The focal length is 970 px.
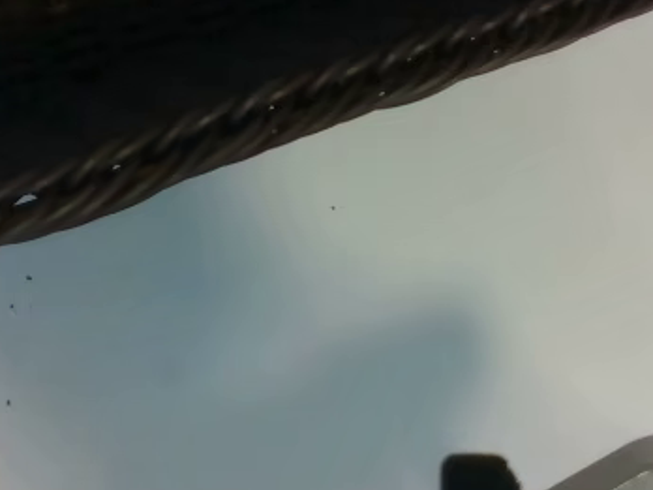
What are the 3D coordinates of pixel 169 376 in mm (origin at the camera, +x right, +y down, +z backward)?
(-53, 44, -332)

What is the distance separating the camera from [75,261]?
1.046 ft

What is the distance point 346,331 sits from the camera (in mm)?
355

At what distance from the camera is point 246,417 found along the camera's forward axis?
34.3cm

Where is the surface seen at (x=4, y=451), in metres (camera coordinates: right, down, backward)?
(-0.102, 0.065, -0.314)

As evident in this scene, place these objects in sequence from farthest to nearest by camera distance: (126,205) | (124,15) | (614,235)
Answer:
(614,235)
(124,15)
(126,205)

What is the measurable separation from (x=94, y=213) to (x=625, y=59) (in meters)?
0.250

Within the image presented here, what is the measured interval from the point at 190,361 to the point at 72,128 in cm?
10.6

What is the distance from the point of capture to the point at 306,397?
0.351 m

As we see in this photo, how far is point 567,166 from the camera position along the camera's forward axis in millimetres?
388

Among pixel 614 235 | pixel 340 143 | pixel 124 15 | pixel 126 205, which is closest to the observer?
pixel 126 205

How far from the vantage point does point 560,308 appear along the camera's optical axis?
1.278 feet

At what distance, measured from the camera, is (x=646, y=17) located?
0.399 meters

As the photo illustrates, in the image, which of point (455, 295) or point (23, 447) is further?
point (455, 295)

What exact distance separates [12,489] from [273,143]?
0.149 metres

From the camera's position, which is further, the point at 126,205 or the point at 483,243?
the point at 483,243

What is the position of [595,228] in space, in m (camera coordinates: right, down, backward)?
(0.109, -0.007, -0.395)

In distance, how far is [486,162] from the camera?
1.229 feet

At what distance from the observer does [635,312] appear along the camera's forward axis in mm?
404

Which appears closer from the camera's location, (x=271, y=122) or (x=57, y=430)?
(x=271, y=122)

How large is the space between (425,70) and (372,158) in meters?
0.098

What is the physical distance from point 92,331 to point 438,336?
12.8 cm

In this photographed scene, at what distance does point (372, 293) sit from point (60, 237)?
11.3cm
